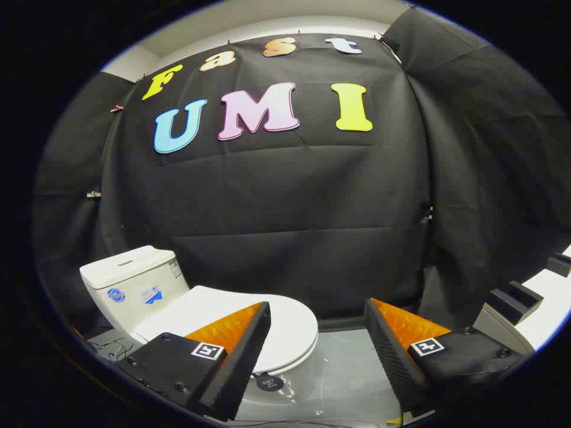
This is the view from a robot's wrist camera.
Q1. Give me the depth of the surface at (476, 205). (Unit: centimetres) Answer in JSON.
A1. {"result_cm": 47}

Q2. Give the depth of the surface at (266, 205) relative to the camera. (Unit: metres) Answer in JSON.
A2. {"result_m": 0.81}

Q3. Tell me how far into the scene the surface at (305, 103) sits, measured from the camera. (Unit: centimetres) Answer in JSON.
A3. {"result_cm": 76}

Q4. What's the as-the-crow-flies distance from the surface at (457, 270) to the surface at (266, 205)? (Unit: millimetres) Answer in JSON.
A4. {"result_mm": 882}

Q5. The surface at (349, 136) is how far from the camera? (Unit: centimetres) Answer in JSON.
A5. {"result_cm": 76}

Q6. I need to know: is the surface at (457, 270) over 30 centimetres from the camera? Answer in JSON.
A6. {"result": true}

